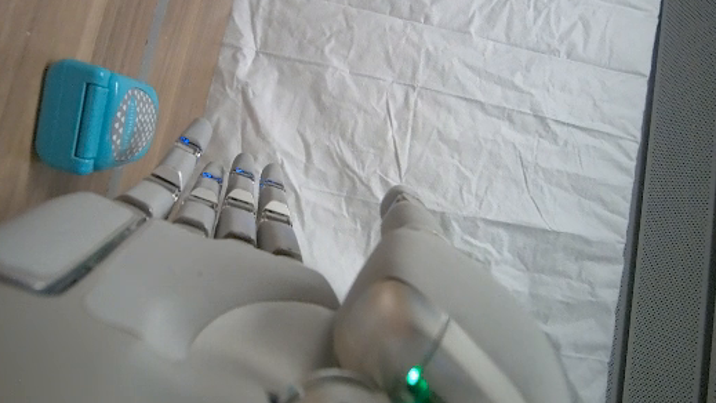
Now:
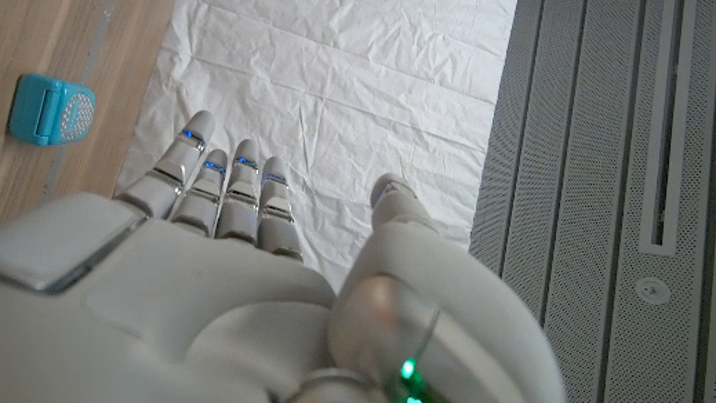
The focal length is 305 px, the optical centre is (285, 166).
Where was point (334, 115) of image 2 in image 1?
[431, 106]
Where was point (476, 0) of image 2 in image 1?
out of view
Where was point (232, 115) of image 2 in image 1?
[306, 116]
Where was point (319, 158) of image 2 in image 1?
[414, 161]
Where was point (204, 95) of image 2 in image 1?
[273, 95]
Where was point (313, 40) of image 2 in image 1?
[399, 17]
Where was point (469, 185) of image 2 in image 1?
[618, 186]
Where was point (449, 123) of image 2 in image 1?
[584, 106]
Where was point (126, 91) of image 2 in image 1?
[189, 95]
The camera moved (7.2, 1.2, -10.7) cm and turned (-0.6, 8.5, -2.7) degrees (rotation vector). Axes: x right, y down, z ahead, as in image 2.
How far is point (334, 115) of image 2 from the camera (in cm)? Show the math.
Same point in image 1: (431, 106)
Lens distortion: small
Without the rotation = (431, 106) rotated by (0.6, -8.5, 2.7) degrees = (381, 112)
Parallax in x = 381 - 334 = 47 px
Pixels from centre = 381 - 285 = 96 px
Depth = (focal length * move right - pixels from centre * move ahead) / parallax = (305 * 7.2 - 96 * (-10.7)) / 47 = (2196 - (-1027.2)) / 47 = 3223.2 / 47 = 68.6 cm
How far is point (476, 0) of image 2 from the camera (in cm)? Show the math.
Same point in image 1: out of view, so can't triangulate
Depth ≈ 81.5 cm
